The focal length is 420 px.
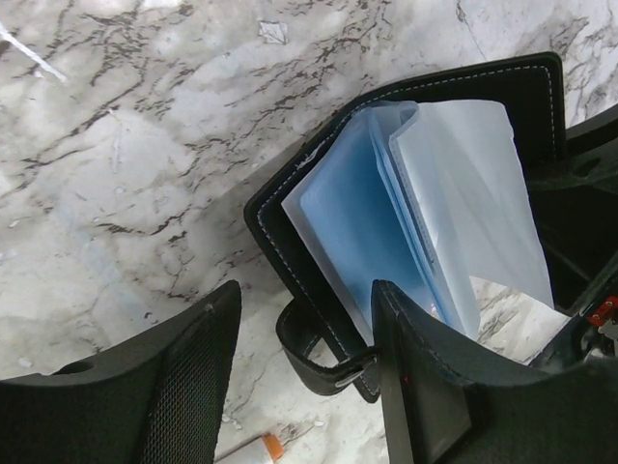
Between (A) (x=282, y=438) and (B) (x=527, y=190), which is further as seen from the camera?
(A) (x=282, y=438)

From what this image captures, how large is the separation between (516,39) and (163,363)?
0.769ft

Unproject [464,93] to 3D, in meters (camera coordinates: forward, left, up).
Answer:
(0.143, -0.054, 0.048)

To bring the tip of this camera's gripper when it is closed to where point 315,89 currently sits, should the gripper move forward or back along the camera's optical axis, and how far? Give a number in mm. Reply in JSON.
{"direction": "forward", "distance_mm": 20}

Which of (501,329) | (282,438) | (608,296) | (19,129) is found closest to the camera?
(19,129)

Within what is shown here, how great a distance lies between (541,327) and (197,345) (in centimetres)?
28.5

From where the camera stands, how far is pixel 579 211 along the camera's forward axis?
0.474 ft

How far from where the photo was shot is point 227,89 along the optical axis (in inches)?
5.99

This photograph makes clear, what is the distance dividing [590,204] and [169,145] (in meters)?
0.148

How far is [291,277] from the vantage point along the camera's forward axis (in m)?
0.144

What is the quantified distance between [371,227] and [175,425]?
0.088 m

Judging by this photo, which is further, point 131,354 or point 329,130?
point 329,130

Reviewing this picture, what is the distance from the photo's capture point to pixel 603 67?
0.866ft

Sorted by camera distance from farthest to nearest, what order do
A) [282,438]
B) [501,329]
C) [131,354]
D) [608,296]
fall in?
[501,329] > [282,438] > [608,296] > [131,354]

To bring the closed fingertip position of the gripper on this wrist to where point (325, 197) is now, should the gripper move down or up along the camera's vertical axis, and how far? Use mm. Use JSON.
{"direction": "up", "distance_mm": 31}

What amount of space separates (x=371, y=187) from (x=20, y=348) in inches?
5.00

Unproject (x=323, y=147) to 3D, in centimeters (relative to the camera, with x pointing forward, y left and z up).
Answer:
(15.0, -0.6, 3.0)

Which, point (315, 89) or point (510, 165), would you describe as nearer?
point (510, 165)

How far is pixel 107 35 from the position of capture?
13.1cm

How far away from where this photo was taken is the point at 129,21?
13.3cm

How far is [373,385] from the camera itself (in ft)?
0.520

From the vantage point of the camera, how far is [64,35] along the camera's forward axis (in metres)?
0.126

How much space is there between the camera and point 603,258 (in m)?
0.146

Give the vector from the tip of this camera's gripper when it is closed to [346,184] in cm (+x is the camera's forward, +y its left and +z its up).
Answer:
(-0.9, -1.3, 3.6)

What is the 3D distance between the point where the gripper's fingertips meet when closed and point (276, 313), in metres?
0.040

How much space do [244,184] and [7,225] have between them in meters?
0.077

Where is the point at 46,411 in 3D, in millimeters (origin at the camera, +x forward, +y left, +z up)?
(48, 30, -20)
